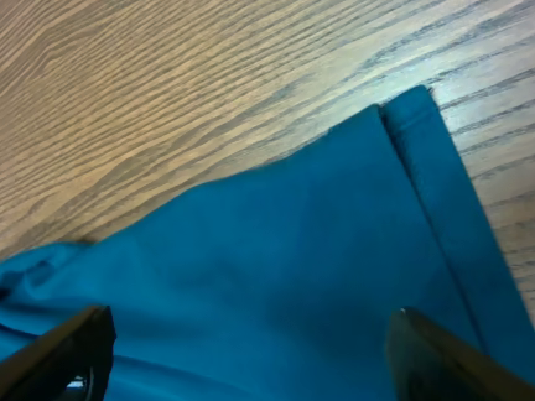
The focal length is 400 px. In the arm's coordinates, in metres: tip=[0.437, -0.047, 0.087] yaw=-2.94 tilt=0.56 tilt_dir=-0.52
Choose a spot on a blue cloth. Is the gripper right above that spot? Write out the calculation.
Blue cloth: pixel (254, 281)
Spot straight below the gripper: (339, 246)
Offset right in the picture ≈ -0.042 m
Offset up in the picture ≈ -0.022 m
Picture right, in the arm's axes = (cos(yaw), sin(yaw)) = (cos(-2.94), sin(-2.94)) = (-0.980, -0.200)
Picture up, in the arm's axes = (-sin(yaw), cos(yaw)) = (0.200, -0.980)
Move = offset right × picture right + offset up × picture up = -0.042 × (-0.980, -0.200) + (-0.022) × (0.200, -0.980) = (0.037, 0.030) m
New position = tip + move = (0.437, -0.047) + (0.037, 0.030) = (0.474, -0.017) m
Distance to move = √(0.037² + 0.030²) = 0.048 m
Lined up (within 0.02 m)? 0.048 ≥ 0.02, so no
